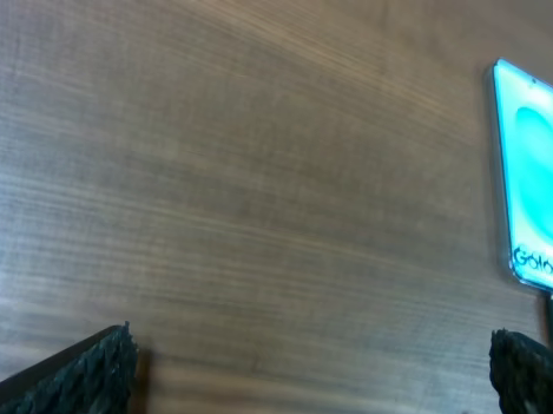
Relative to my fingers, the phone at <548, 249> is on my right.
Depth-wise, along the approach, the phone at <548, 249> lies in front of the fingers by 10.0 centimeters.
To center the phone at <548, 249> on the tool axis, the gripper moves 12.0 centimeters right and 3.2 centimeters down.
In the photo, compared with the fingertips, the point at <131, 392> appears lower.
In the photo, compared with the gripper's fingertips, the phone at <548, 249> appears higher.
